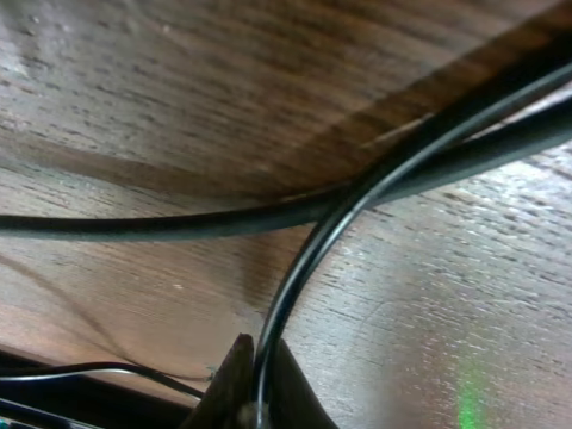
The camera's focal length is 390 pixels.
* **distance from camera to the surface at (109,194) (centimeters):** 6.9
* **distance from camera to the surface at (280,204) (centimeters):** 6.2
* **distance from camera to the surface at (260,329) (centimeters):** 10.2
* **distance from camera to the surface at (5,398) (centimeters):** 19.1
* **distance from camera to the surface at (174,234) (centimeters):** 7.1
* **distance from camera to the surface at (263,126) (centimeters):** 5.1
